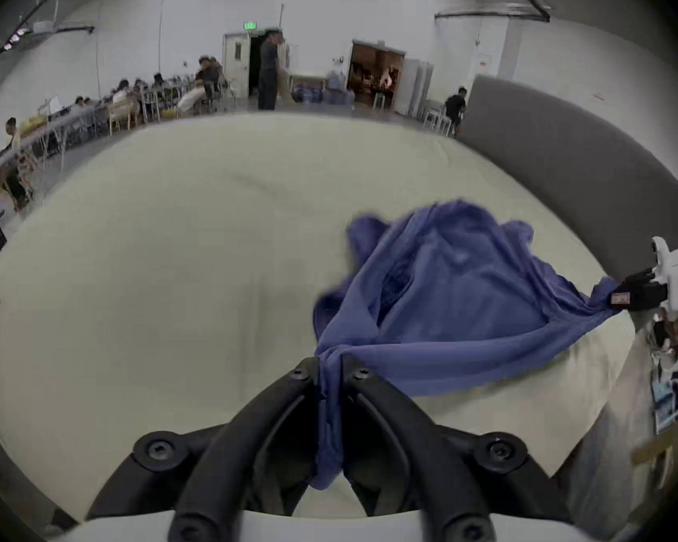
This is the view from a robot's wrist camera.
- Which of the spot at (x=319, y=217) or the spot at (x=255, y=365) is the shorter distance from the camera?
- The spot at (x=255, y=365).
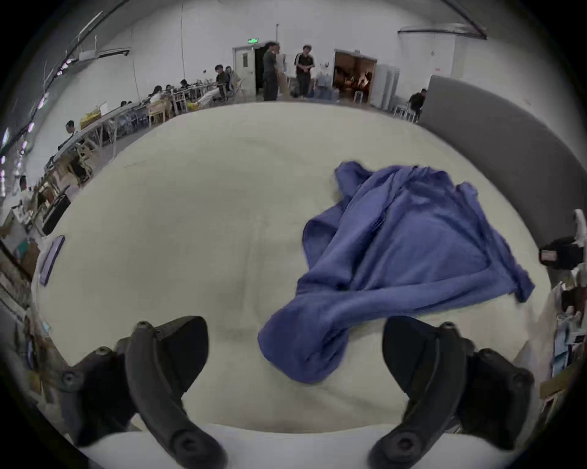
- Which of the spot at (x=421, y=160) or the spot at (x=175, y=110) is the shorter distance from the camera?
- The spot at (x=421, y=160).
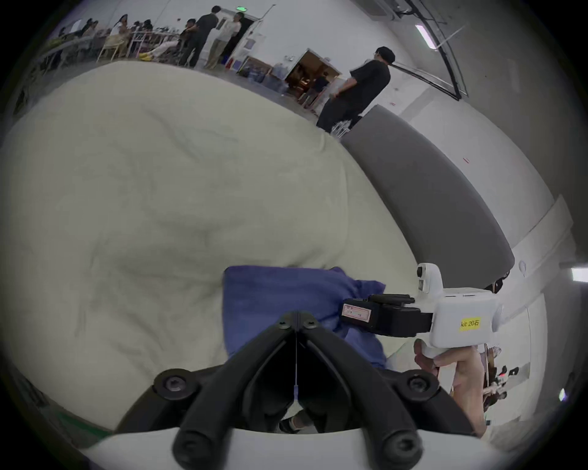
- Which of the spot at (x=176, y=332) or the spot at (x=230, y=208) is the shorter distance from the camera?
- The spot at (x=176, y=332).
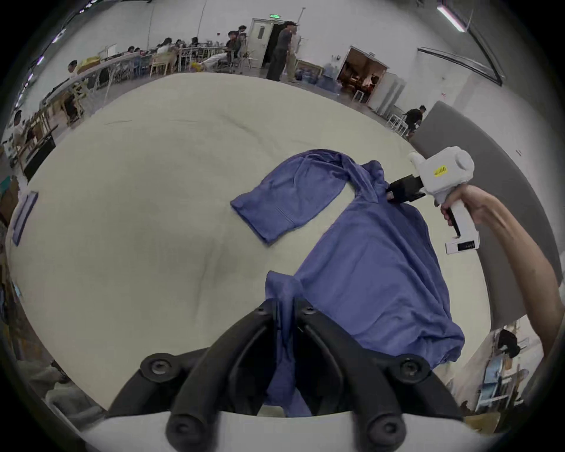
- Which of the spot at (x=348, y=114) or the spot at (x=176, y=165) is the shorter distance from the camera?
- The spot at (x=176, y=165).
